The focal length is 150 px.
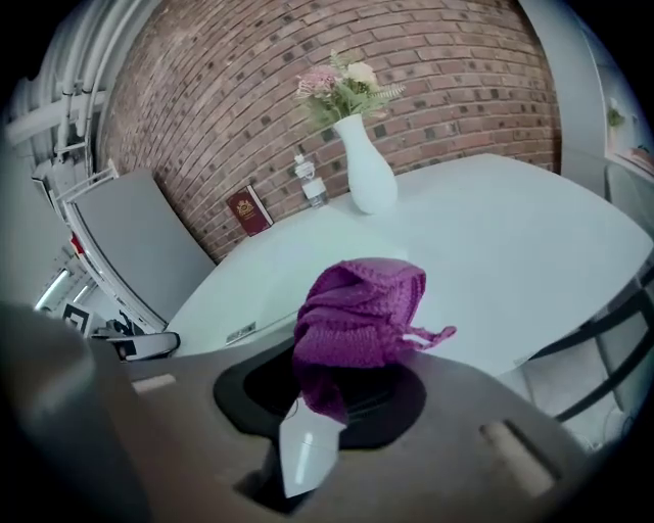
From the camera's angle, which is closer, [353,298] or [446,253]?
[353,298]

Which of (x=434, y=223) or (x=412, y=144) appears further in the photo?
(x=412, y=144)

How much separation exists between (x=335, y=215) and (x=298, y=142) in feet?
1.15

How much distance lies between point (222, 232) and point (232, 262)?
0.42 meters

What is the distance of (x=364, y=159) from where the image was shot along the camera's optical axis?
10.55 inches

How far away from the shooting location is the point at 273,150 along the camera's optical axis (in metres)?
0.54

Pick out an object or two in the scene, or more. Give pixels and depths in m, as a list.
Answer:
- cloth (358, 313): 0.082 m

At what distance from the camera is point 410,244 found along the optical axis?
20.6 centimetres

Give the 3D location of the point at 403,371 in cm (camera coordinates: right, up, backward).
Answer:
(3.8, -5.3, -5.7)

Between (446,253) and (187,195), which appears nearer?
(446,253)

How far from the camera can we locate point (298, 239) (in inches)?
16.39

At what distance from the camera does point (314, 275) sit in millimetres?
253

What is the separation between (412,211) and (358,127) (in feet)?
0.63

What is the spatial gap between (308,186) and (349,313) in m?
0.54

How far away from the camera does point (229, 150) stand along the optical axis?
1.808 feet

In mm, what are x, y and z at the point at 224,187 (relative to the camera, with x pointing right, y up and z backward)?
(-498, 354, -668)

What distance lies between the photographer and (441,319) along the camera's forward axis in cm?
11.3

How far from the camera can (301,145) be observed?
1.694 feet
